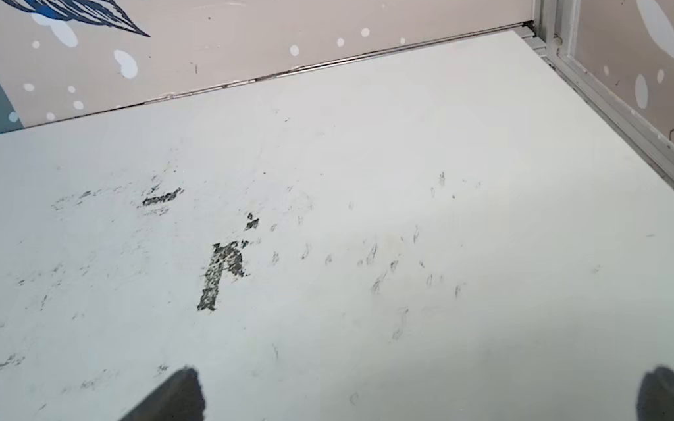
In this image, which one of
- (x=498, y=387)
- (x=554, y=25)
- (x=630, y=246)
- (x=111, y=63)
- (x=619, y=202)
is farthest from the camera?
(x=111, y=63)

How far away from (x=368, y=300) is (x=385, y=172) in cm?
10.0

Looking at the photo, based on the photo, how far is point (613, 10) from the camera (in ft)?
1.19

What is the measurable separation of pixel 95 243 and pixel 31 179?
115 mm

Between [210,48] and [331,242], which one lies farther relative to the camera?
[210,48]

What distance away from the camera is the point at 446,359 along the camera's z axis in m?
0.22

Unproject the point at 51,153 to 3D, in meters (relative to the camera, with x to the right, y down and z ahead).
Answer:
(-0.233, -0.050, 0.424)

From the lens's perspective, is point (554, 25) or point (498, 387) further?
point (554, 25)

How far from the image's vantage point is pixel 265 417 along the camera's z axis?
22.4cm

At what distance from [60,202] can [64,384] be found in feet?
0.51

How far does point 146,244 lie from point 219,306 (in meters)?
0.08

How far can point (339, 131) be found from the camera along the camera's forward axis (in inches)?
14.34

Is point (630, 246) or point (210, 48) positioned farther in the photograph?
point (210, 48)

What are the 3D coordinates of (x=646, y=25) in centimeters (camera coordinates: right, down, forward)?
(26.6, -14.7, 32.3)

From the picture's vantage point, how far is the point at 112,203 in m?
0.36

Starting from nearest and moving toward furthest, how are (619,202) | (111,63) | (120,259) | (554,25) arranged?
1. (619,202)
2. (120,259)
3. (554,25)
4. (111,63)

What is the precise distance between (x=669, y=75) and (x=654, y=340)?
9.25 inches

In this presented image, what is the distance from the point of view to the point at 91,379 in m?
0.26

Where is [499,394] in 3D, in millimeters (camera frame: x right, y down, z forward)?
(74, 76, 201)

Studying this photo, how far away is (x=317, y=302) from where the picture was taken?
0.26 meters

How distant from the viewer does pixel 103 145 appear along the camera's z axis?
417 millimetres

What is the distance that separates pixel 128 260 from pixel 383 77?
0.24 m

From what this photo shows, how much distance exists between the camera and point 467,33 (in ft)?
1.55
